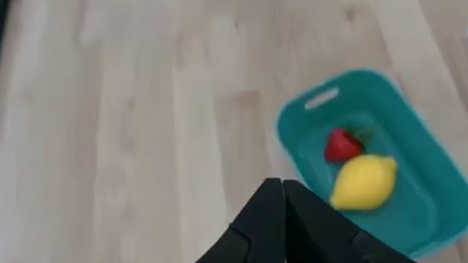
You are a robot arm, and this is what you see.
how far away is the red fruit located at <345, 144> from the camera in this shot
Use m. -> 0.333 m
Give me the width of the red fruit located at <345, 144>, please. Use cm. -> 3.1 cm
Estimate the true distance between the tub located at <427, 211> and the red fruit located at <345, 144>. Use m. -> 0.087 m
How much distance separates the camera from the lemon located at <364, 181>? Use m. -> 0.308 m
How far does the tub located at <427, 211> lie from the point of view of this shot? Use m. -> 0.321 m
